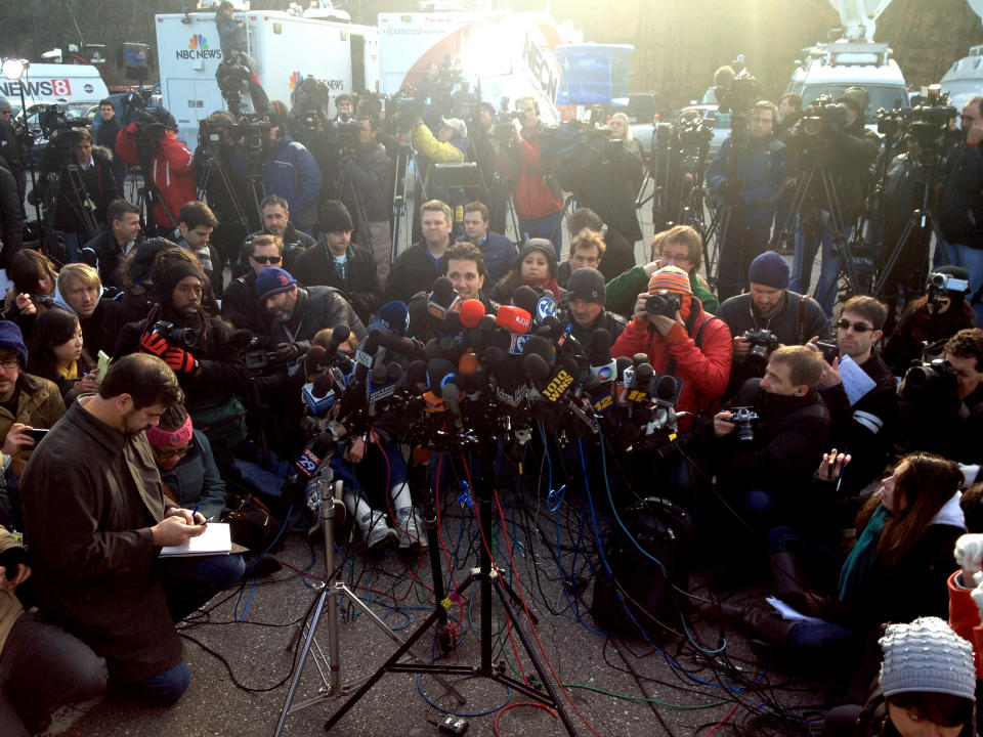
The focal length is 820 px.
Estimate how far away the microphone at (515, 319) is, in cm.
261.9
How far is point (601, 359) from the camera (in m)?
2.842
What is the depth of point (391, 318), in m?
3.008
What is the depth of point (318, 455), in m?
2.928
